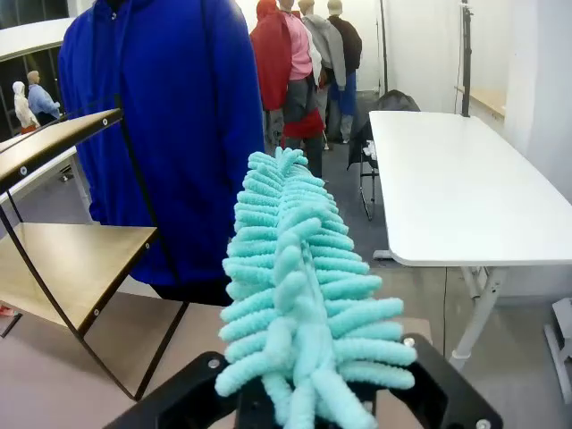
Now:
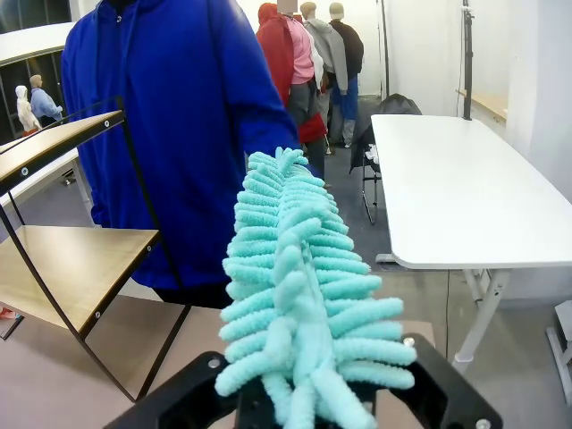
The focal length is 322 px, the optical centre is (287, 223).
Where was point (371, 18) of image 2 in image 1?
[369, 14]
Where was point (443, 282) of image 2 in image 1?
[441, 279]
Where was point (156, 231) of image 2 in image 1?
[154, 229]
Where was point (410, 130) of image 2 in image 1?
[408, 127]
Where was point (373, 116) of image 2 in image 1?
[371, 112]
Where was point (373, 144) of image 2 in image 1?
[371, 140]
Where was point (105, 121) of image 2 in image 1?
[104, 119]
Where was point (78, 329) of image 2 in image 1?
[76, 326]
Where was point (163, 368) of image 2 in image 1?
[161, 365]
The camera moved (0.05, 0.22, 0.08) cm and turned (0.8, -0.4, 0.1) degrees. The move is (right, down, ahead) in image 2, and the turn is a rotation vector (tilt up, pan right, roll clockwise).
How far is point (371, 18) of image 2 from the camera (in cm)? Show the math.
In image 1: (369, 14)
Lens distortion: too large to triangulate
Depth ≈ 348.9 cm
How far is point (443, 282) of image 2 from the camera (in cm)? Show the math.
In image 1: (441, 279)
Lens distortion: too large to triangulate
Depth ≈ 163.2 cm
